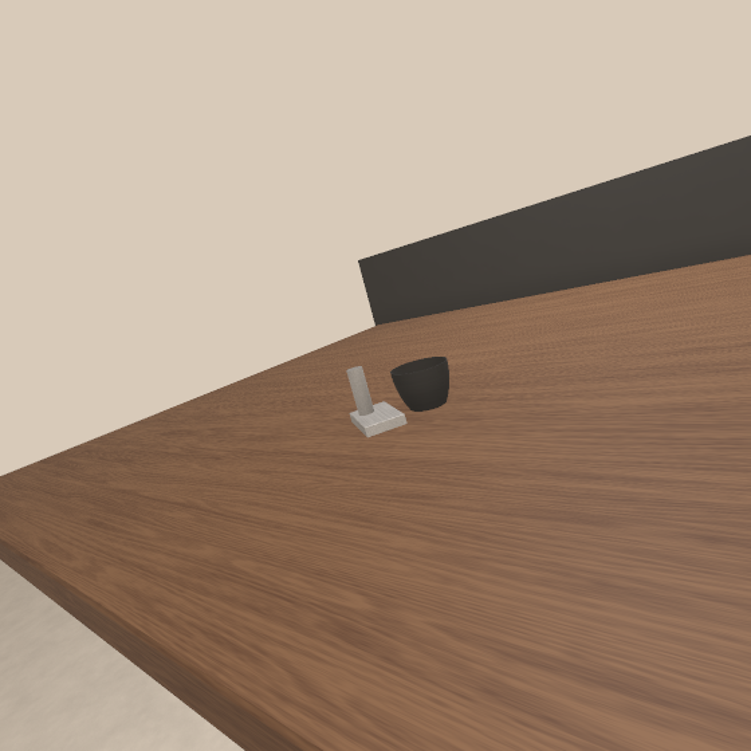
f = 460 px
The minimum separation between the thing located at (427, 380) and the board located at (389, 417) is 1 centimeter.
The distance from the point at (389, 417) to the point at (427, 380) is 5 centimeters.
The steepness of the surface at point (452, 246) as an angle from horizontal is 90°.
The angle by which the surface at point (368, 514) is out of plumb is 90°.
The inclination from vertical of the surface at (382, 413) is 89°.
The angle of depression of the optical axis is 11°.
